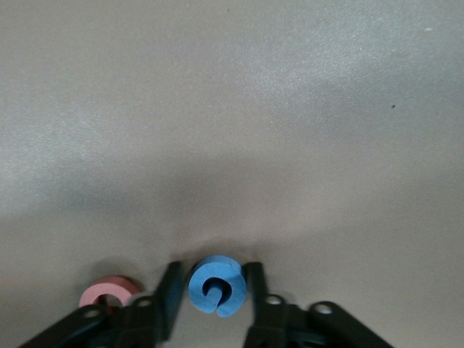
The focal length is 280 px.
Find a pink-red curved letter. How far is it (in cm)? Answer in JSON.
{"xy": [111, 290], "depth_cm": 14.8}
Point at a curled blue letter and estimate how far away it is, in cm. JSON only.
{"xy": [217, 286], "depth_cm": 14.9}
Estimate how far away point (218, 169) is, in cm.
14.6
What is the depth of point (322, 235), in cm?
15.1
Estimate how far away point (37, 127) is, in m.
0.144
